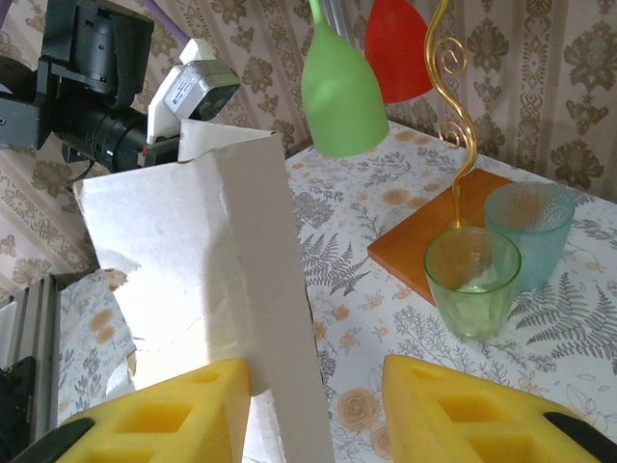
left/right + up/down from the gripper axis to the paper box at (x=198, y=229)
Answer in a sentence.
The alignment correction needed for the paper box at (x=198, y=229) in the gripper's own frame is 0.027 m left and 0.036 m up.

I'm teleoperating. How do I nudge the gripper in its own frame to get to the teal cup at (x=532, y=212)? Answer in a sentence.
The hand-frame displacement from the fingertips to the teal cup at (x=532, y=212) is 0.221 m right, 0.069 m down and 0.273 m forward.

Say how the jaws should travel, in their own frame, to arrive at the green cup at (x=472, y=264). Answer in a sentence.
In gripper coordinates, the offset from the fingertips to the green cup at (x=472, y=264) is 0.169 m right, 0.125 m down and 0.268 m forward.

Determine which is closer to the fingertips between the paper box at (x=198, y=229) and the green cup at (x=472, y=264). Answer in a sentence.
Relative to the fingertips, the closer of the paper box at (x=198, y=229) and the green cup at (x=472, y=264) is the paper box.

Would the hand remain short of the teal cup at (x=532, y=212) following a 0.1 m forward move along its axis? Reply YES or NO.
YES

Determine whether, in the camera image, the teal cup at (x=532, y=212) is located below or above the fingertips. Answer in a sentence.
The teal cup at (x=532, y=212) appears above the fingertips in the camera image.

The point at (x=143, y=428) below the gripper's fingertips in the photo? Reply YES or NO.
YES.

